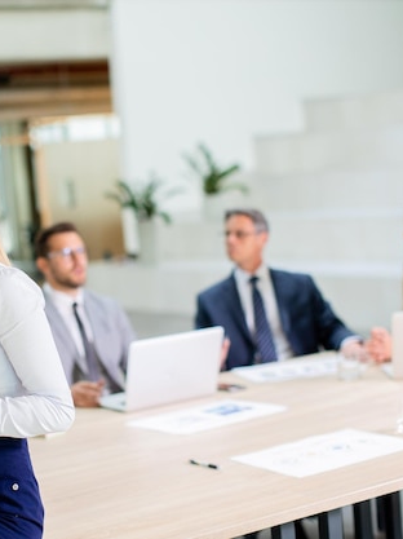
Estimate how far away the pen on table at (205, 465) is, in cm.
301.7
